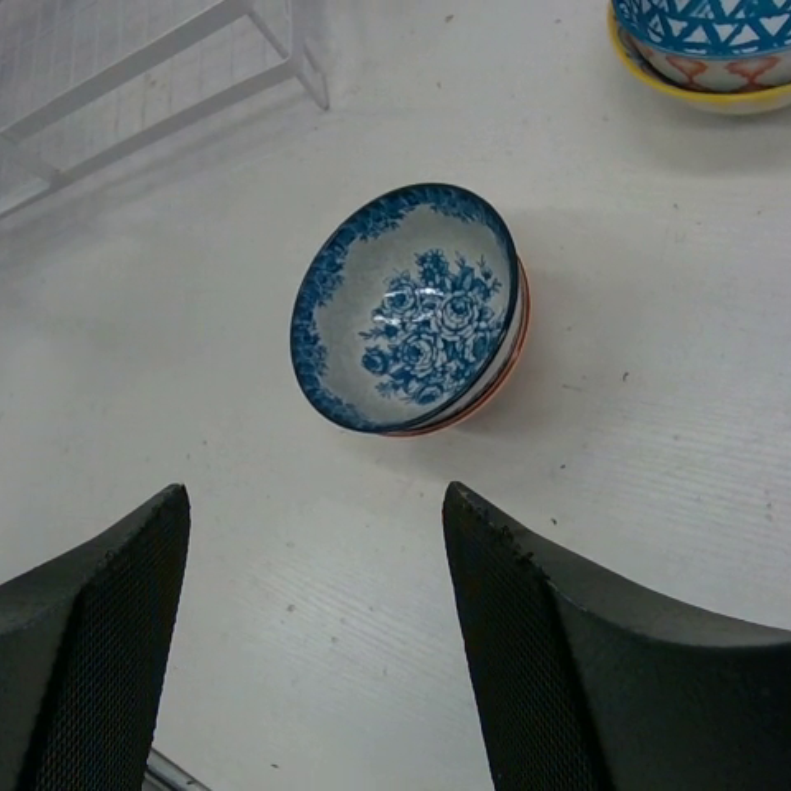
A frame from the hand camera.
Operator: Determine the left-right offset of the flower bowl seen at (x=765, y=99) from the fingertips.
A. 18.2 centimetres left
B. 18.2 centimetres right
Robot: B
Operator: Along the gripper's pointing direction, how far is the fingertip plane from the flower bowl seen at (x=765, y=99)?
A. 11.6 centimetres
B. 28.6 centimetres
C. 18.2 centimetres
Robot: C
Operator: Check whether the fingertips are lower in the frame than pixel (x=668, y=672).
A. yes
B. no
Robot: B
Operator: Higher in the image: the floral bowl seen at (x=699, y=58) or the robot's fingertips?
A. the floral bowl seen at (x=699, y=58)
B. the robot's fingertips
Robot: A
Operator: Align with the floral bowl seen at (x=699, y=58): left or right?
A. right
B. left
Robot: A
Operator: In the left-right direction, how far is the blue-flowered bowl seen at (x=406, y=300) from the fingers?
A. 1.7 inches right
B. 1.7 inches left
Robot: A
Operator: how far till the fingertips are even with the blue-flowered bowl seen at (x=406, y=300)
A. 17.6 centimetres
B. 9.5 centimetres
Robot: A
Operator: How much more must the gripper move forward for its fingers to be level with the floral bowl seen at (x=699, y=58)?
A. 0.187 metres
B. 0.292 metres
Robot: A
